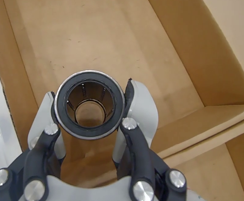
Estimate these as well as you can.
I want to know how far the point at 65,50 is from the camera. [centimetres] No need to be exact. 18 centimetres
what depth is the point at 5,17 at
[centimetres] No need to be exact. 16 centimetres
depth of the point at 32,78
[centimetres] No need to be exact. 17 centimetres
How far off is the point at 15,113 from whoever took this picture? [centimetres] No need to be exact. 11 centimetres
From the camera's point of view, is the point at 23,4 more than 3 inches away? Yes
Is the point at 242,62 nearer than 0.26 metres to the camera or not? Yes
